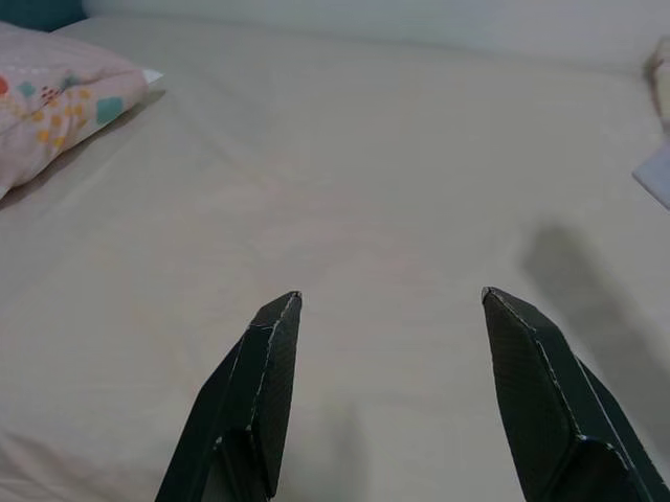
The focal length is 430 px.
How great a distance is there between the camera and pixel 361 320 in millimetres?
381

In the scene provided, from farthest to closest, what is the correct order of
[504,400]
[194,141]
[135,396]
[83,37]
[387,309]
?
[83,37] → [194,141] → [387,309] → [135,396] → [504,400]

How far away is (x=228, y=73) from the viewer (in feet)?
2.485

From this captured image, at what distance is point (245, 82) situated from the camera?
738 mm

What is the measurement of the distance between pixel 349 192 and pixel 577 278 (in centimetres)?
26.1

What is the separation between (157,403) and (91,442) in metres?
0.050

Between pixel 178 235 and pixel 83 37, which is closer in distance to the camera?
pixel 178 235

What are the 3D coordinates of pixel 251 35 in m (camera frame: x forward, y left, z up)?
(0.855, 0.188, 0.433)

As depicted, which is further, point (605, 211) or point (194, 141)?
point (194, 141)

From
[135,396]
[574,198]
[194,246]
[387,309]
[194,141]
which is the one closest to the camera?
[135,396]

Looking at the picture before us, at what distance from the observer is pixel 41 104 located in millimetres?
500

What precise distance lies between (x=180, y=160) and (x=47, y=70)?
187 millimetres

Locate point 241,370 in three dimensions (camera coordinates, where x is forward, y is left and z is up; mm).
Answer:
(78, 19, -23)

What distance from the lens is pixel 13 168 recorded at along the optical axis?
0.471 metres

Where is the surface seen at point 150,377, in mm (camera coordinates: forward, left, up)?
(340, 157, -105)

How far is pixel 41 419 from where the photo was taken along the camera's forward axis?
1.032ft

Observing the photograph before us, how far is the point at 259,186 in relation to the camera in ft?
1.707

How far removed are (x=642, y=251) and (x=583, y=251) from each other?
6.2 cm

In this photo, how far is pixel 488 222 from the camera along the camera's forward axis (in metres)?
0.475

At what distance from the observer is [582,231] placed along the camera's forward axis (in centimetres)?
46.4

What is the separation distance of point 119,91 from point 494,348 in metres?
0.664

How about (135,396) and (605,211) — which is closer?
(135,396)

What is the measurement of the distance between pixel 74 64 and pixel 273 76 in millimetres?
312
